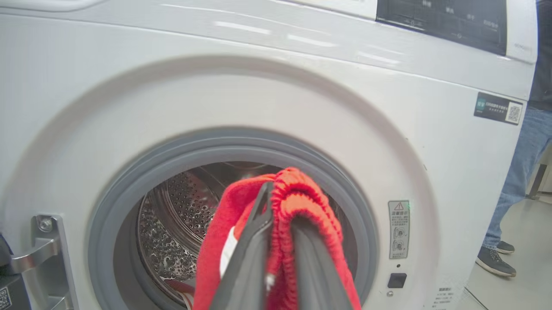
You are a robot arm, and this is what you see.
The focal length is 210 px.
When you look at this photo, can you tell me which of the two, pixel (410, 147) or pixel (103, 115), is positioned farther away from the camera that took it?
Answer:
Pixel (410, 147)
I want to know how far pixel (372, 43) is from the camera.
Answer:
7.0 inches
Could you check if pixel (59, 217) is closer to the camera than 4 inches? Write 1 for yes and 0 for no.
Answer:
0
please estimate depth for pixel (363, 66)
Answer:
7.2 inches
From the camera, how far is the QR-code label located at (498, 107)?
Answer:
8.1 inches
